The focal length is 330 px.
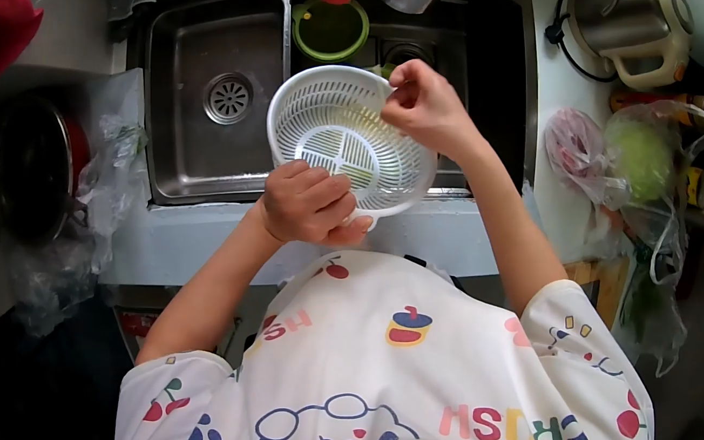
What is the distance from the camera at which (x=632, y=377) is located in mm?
180

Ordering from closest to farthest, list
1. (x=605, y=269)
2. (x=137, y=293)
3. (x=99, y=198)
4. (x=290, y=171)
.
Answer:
(x=290, y=171) → (x=99, y=198) → (x=605, y=269) → (x=137, y=293)

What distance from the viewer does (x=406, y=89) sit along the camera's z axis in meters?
0.37

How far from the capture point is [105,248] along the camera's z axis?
411 millimetres

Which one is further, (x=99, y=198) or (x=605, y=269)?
(x=605, y=269)

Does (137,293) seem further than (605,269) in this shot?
Yes

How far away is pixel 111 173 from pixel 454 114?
46.1 centimetres

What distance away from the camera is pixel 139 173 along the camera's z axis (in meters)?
0.45

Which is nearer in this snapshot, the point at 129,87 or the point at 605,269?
the point at 129,87

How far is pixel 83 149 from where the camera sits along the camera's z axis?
422 millimetres

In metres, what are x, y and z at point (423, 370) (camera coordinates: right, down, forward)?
(0.058, 0.122, 0.247)

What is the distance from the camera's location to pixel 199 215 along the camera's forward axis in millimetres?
483

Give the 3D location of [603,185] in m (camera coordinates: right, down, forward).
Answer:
(0.349, -0.054, 0.363)

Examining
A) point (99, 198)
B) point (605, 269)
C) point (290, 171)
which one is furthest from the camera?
point (605, 269)

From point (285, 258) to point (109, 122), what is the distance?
0.36 meters

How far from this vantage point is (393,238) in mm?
510

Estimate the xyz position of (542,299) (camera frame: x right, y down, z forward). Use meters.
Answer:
(0.213, 0.085, 0.320)

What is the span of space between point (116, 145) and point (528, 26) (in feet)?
2.28

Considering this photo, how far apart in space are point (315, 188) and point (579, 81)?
0.54 metres

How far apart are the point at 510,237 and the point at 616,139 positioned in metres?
0.31

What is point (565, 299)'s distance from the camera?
294 mm

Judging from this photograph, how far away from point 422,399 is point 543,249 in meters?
0.23

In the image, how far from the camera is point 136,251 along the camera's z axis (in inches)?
19.29
